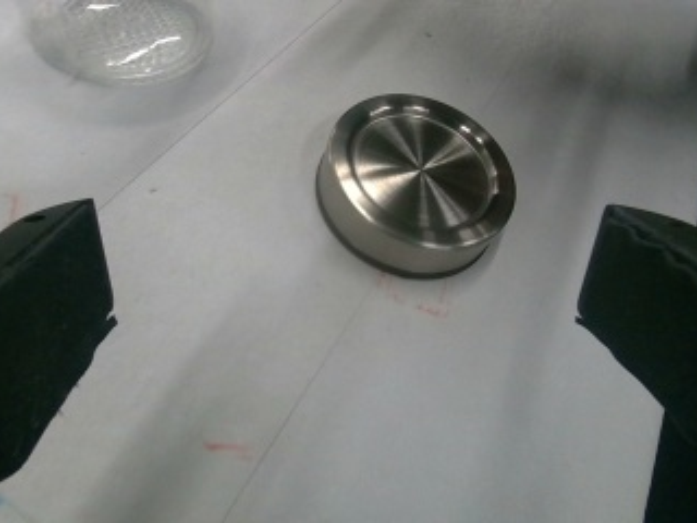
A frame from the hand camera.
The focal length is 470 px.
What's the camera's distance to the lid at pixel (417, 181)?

The camera is separated from the lid at pixel (417, 181) by 17.1 cm.

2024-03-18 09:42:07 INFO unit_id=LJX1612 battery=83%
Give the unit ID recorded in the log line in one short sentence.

The unit ID is LJX1612.

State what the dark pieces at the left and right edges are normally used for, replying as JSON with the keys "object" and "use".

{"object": "gripper fingers", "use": "grasping and holding objects"}

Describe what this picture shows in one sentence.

Two dark gripper fingers frame a round, shiny metal object on a pale surface with faint lines and reddish marks, with a clear, see-through item at the top left.

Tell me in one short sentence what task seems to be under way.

A gripper appears to be reaching for an object on a flat surface, perhaps to pick it up.

